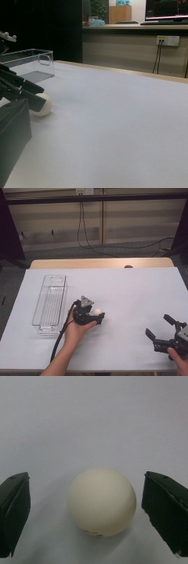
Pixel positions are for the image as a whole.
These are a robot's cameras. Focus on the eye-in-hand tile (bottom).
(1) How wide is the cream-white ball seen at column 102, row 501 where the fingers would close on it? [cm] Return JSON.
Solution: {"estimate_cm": 3.7}
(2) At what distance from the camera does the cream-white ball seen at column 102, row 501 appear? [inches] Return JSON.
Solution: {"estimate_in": 3.4}
